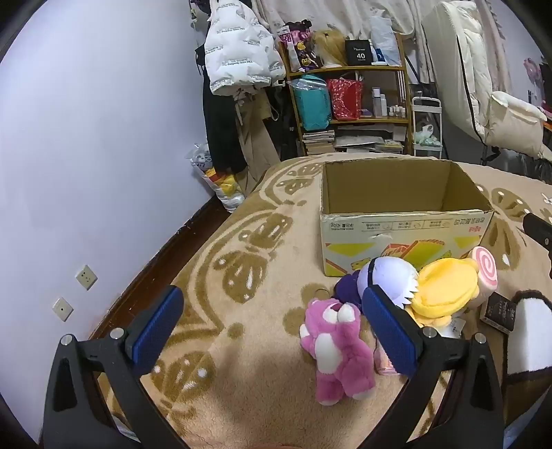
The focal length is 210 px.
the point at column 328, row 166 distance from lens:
33.2 cm
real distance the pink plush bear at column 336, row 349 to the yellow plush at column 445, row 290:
12.3 cm
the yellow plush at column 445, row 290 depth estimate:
15.2 cm
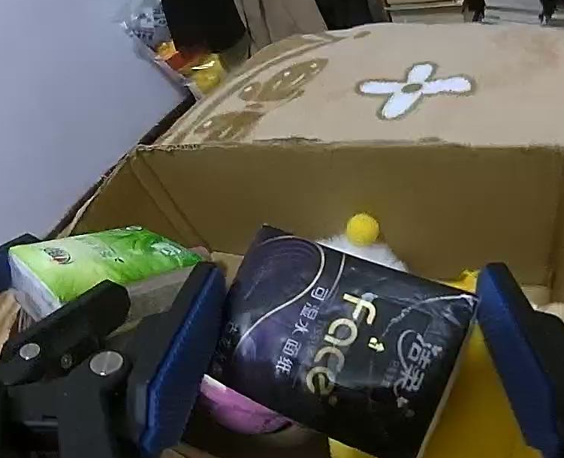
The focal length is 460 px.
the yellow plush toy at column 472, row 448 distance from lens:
10.0 cm
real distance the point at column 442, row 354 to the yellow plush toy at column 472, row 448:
2.9 cm
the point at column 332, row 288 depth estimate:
11.3 cm
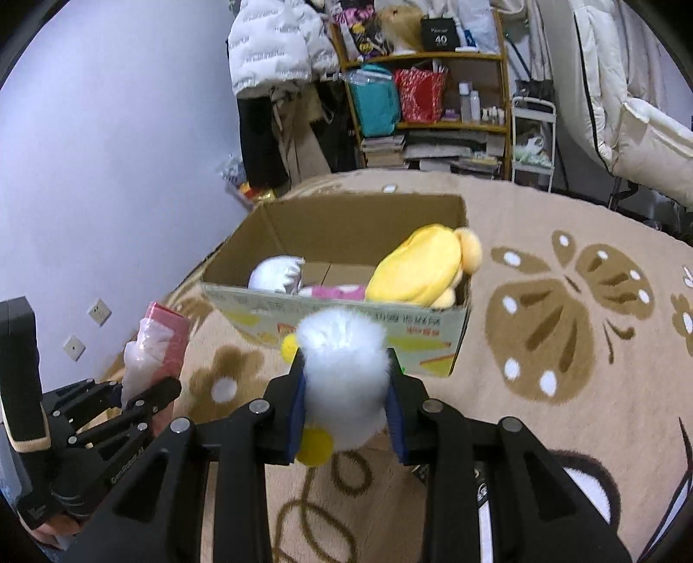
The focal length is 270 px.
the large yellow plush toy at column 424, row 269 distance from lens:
17.0 cm
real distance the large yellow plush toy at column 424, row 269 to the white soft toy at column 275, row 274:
14.7 cm
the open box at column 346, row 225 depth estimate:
31.6 cm
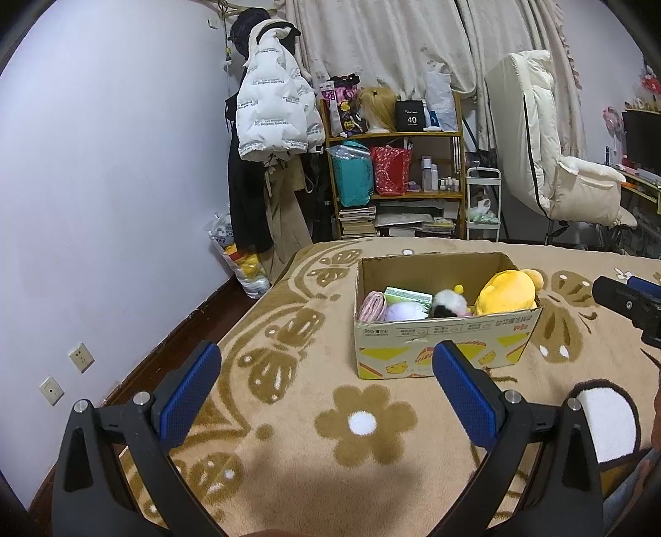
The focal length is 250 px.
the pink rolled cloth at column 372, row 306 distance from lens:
27.7 cm
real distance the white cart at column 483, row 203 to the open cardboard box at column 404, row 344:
121.2 cm
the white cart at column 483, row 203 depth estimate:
113.2 cm
